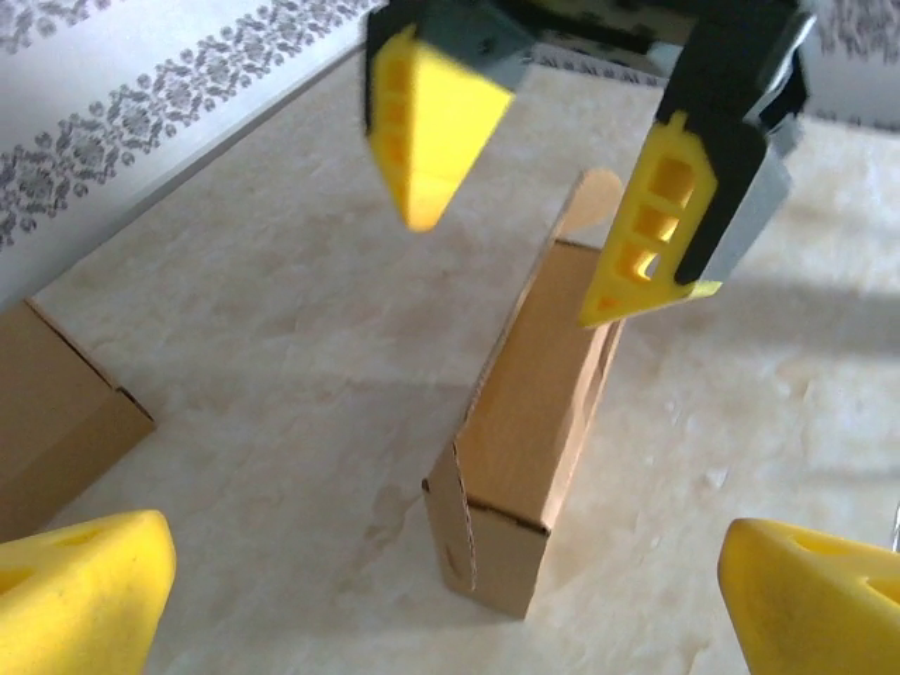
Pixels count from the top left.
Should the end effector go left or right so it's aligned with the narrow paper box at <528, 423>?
right
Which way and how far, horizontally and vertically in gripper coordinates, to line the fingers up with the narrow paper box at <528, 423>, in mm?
right: 34 mm; down: 56 mm
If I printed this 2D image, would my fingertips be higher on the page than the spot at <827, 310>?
no
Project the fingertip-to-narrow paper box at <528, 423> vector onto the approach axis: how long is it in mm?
about 118 mm
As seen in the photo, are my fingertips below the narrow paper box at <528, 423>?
yes
